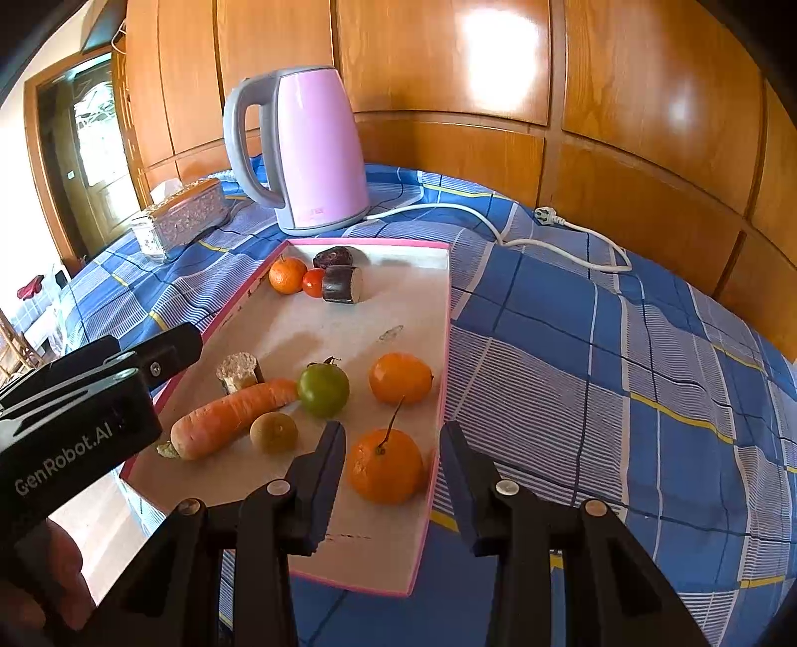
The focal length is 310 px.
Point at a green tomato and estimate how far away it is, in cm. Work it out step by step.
Location: (322, 387)
Opposite edges: (306, 368), (340, 409)
Apparent span = √((340 - 306)² + (409 - 368)²) = 53 px
Physical span ≈ 3.3 cm
Depth = focal length · physical span / apparent span = 310 · 3.3 / 53 = 19.3 cm
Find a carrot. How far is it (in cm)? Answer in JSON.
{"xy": [222, 421], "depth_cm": 16.5}
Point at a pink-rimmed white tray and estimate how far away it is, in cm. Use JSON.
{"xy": [372, 549], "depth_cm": 13.3}
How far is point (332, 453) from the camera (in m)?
0.095
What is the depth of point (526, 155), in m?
0.376
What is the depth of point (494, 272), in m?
0.308
